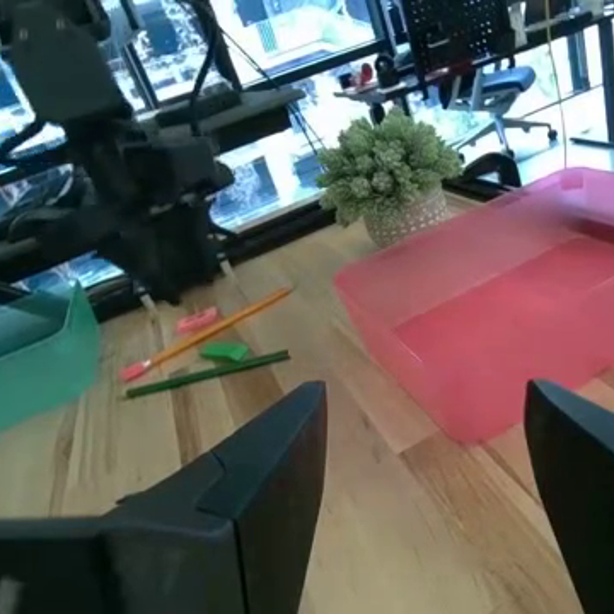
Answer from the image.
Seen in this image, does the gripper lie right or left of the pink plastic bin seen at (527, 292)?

left

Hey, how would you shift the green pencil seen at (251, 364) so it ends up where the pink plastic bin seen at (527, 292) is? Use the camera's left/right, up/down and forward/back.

right 239mm, up 63mm, back 21mm

